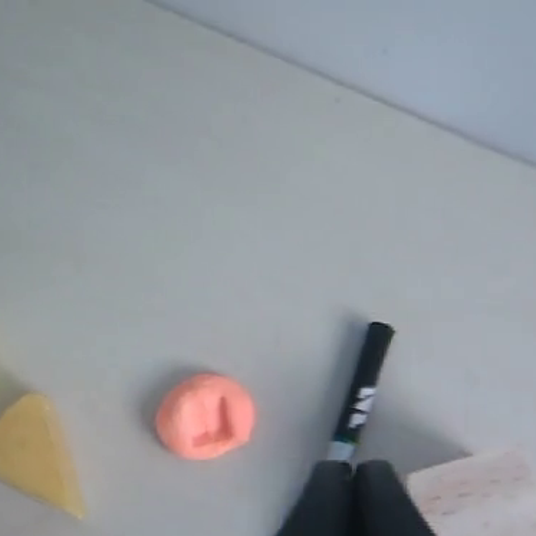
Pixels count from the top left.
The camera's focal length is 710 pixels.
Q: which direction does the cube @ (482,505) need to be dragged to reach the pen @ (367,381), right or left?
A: left
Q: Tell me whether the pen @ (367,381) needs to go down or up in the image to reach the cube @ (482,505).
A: down
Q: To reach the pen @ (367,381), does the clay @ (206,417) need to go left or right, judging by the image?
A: right
